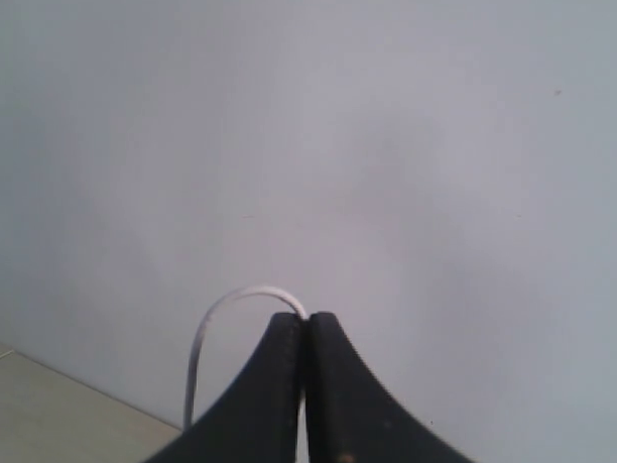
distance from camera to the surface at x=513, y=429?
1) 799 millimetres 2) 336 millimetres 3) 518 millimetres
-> 3
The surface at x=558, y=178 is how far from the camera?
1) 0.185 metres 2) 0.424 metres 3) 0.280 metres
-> 2
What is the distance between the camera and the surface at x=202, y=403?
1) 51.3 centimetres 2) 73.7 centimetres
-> 2
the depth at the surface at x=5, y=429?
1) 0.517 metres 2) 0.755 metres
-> 2
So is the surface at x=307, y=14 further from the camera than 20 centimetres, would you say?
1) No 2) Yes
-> 2
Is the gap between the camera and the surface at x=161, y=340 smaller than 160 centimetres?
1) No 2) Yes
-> 2
